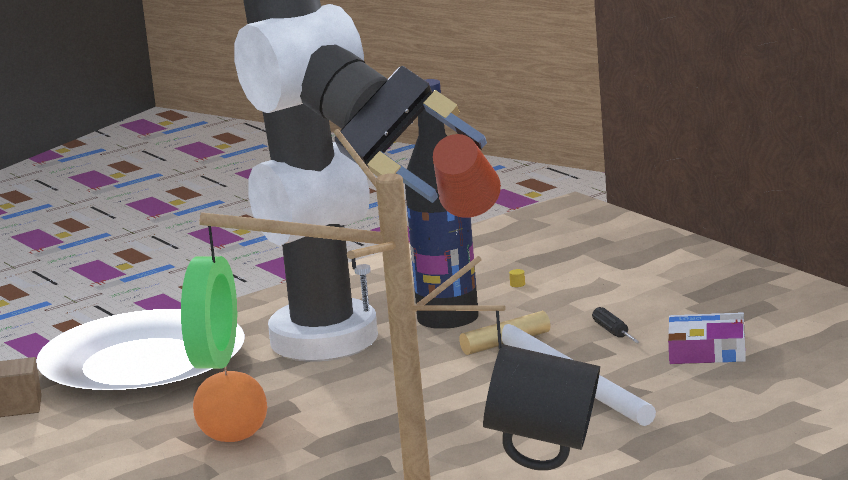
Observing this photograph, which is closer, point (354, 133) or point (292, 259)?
point (354, 133)

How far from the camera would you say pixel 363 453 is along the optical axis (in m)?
2.633

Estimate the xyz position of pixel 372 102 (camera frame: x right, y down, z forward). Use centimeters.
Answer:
(-5.6, -14.9, 263.4)

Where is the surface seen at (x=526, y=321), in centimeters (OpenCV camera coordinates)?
(12.2, 9.7, 289.0)

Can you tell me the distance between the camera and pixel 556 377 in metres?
2.314

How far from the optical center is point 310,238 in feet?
9.392

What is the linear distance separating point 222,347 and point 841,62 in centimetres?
97.6

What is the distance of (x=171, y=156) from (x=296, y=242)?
3595mm

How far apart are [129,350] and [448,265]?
0.405m

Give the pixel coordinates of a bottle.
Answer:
(438,236)

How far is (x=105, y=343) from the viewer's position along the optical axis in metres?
2.986

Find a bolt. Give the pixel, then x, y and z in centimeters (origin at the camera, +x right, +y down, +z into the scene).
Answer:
(362, 271), at (-5.5, 2.8, 218.9)

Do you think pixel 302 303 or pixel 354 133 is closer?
pixel 354 133

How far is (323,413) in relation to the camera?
9.001ft

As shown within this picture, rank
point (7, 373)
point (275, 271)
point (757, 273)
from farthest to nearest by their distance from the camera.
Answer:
point (275, 271), point (757, 273), point (7, 373)

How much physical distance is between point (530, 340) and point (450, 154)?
35.5 cm

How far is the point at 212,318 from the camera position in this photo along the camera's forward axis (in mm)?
2406

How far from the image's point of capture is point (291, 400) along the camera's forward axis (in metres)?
2.786

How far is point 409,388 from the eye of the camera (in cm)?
239.7
